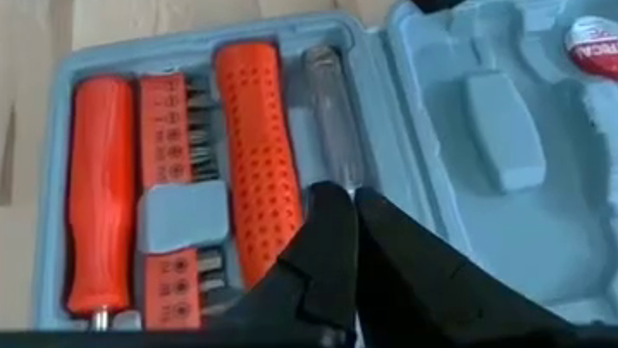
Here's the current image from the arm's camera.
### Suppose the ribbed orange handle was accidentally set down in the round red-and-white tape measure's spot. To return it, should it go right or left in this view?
Left.

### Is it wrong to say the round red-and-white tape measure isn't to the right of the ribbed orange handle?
Yes.

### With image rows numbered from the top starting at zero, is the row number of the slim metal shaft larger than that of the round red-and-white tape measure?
Yes.

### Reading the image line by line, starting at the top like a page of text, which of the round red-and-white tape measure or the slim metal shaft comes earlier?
The round red-and-white tape measure.

